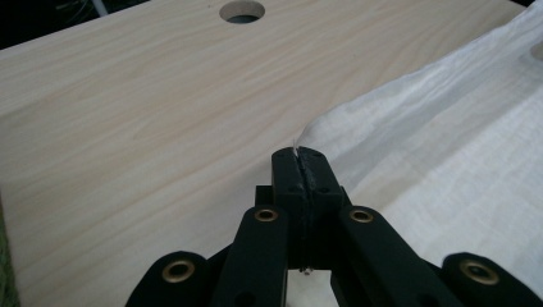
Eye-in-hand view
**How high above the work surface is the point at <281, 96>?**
It's 0.0 inches up.

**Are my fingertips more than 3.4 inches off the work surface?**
no

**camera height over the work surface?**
The camera is at 6.5 inches.

